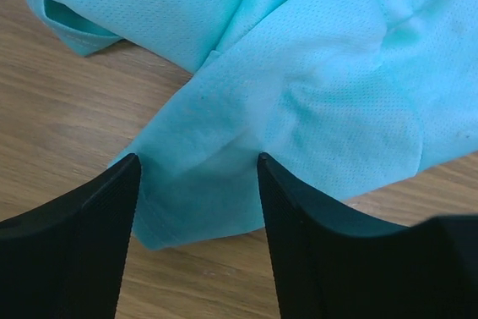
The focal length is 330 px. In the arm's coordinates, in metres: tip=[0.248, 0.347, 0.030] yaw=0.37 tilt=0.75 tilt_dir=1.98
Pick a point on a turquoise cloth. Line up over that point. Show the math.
Turquoise cloth: at (216, 175)
Where the gripper would land: (196, 161)
Gap right in the image ≈ 0.008 m
Gap up in the image ≈ -0.006 m
Image right, in the arm's axes = (cos(yaw), sin(yaw)) = (cos(0.37), sin(0.37)) = (0.932, 0.362)
Image up, in the arm's axes = (-sin(yaw), cos(yaw)) = (-0.362, 0.932)
Move = gap right * image right + gap up * image up = 0.008 * (0.932, 0.362) + (-0.006) * (-0.362, 0.932) = (0.010, -0.003) m
Goal = tip + move = (0.248, 0.347) + (0.010, -0.003) = (0.258, 0.344) m
Distance to move = sqrt(0.010^2 + (-0.003)^2) = 0.010 m
Already lined up (within 0.02 m)? 0.010 < 0.02, so yes
